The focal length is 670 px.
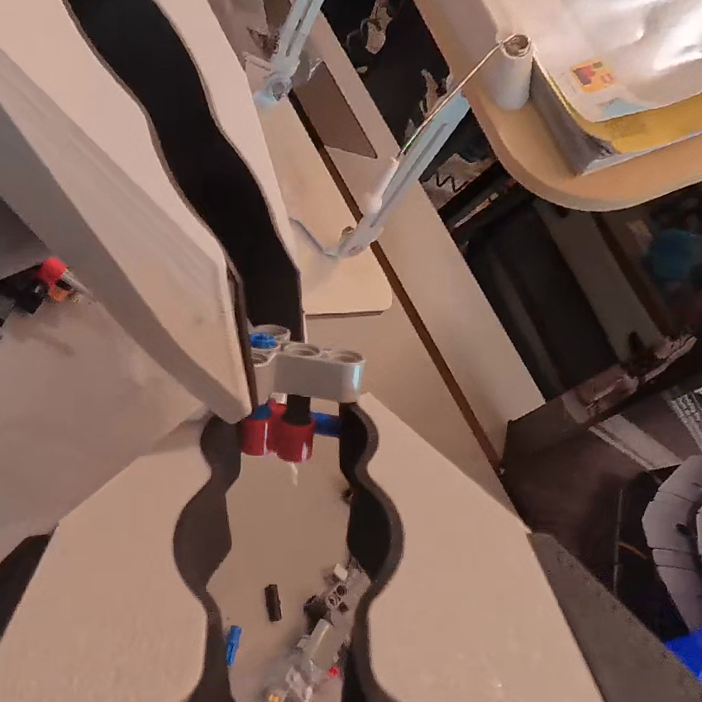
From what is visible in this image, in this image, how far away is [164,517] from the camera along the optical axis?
91mm

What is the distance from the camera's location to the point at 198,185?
0.14m

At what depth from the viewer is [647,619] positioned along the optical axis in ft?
1.51

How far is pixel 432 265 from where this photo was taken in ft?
2.07

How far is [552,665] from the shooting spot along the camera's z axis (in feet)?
0.24

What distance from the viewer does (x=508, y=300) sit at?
1429 mm

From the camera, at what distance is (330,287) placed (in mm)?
466

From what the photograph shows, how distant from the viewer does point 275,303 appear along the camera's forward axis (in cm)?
13.7
